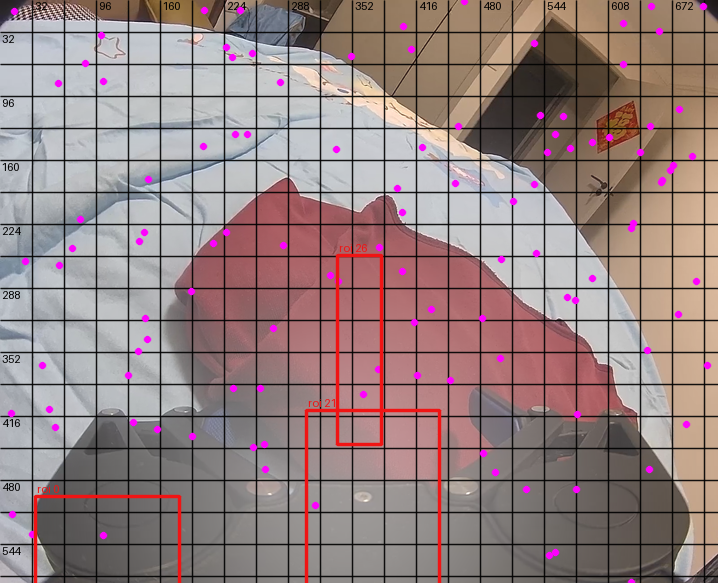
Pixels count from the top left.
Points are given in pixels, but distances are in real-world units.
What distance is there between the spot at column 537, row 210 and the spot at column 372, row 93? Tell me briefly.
I get 89.9 centimeters.
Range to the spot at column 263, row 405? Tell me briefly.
Estimated at 13.4 centimeters.
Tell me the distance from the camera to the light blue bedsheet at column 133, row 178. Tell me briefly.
Estimated at 18.1 centimeters.
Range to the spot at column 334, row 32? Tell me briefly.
It's roughly 224.3 centimeters from the lens.
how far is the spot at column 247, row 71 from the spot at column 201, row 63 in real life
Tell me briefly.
Somewhere around 14.5 centimeters.
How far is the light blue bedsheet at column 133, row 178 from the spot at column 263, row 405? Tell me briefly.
18.6 centimeters or so.
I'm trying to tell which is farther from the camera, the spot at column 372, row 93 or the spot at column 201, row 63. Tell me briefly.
My answer is the spot at column 372, row 93.
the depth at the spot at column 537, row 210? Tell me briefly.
About 91.5 centimeters.
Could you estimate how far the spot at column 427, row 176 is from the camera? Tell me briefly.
I'd say 59.0 centimeters.
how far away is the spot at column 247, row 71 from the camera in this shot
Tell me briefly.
63.1 centimeters.
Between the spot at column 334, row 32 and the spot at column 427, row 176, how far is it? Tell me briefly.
Somewhere around 282.7 centimeters.
